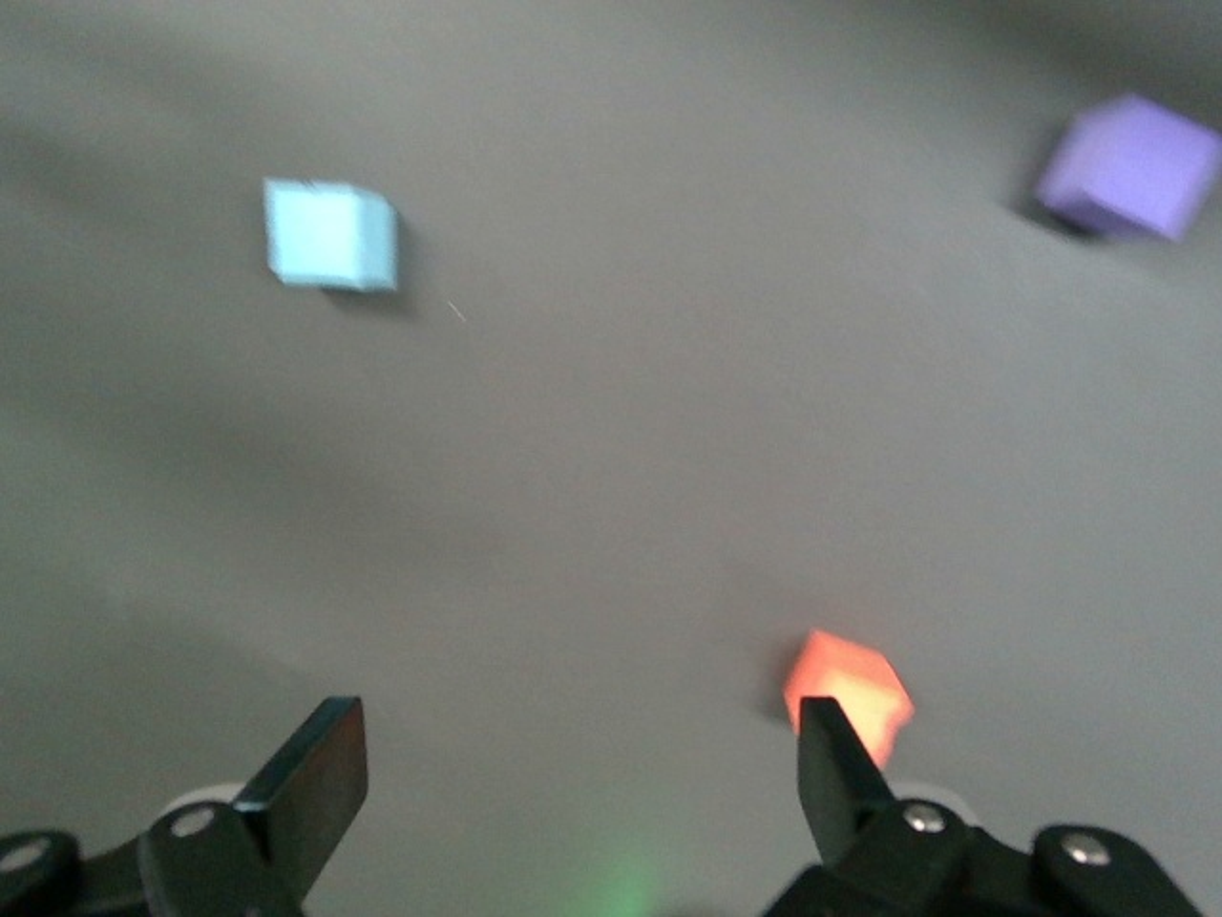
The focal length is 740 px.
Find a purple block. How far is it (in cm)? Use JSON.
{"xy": [1135, 167], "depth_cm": 45.4}
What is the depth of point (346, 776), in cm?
14.5
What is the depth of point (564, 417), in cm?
56.7
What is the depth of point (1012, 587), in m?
0.572
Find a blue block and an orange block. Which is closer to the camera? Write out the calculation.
Blue block: pixel (333, 234), depth: about 49.9 cm
Orange block: pixel (842, 669), depth: about 55.9 cm
Comparison: 49.9 < 55.9
Answer: blue block
